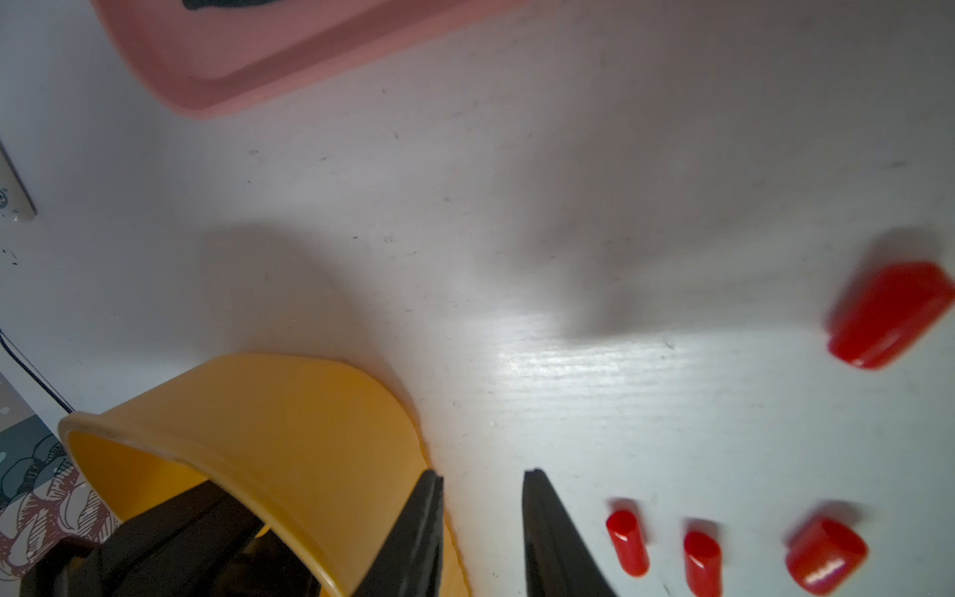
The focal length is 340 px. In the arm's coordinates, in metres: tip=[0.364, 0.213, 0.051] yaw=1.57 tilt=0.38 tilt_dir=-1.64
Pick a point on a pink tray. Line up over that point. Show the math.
Pink tray: pixel (217, 60)
Going straight down, the gripper lands at: (517, 393)
Offset right in the image ≈ -0.109 m
Offset up in the image ≈ 0.105 m
Image right, in the arm's axes = (cos(yaw), sin(yaw)) = (cos(1.57), sin(1.57)) = (0.001, 1.000)
Image up, in the arm's axes = (-sin(yaw), cos(yaw)) = (-1.000, 0.001)
Move = offset right × image right + offset up × image up = -0.109 × (0.001, 1.000) + 0.105 × (-1.000, 0.001) = (-0.105, -0.109) m
Goal = tip + move = (0.364, 0.213) + (-0.105, -0.109) = (0.259, 0.104) m
Length of the move = √((-0.105)² + (-0.109)²) = 0.151 m
Lined up before moving (within 0.02 m)? 0.151 ≥ 0.02, so no
